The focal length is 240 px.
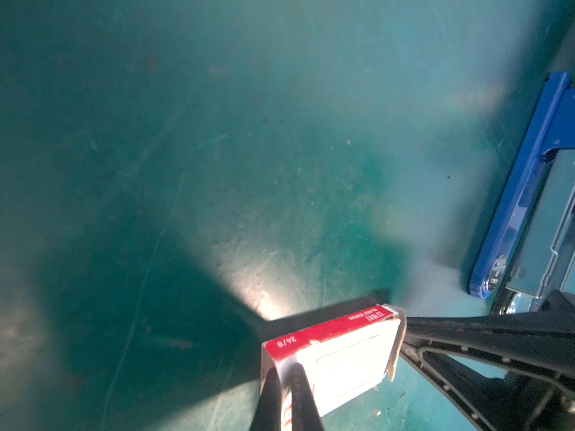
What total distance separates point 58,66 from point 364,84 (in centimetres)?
8.7

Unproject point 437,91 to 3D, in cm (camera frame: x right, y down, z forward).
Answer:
(6.8, -5.2, 11.4)

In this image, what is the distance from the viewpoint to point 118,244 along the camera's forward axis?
61 mm

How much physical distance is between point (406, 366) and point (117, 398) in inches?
6.64

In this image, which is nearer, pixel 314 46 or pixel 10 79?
pixel 10 79

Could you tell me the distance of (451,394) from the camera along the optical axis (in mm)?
119

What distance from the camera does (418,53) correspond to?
10.3cm

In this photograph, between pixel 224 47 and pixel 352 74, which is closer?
pixel 224 47

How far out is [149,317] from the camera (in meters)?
0.07

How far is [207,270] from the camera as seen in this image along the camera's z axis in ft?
0.25

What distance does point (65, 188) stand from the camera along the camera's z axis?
0.05 metres

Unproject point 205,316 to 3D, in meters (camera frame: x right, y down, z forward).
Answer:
(-0.027, 0.031, 0.077)

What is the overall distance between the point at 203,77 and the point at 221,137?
0.046 ft

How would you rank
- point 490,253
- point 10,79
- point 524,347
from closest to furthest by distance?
point 10,79 < point 524,347 < point 490,253

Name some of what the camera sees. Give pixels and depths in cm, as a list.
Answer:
- stapler (527, 194): 16.4 cm

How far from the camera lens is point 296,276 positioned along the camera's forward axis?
0.09m

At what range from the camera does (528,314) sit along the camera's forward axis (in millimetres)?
112

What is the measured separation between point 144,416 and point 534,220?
232 millimetres
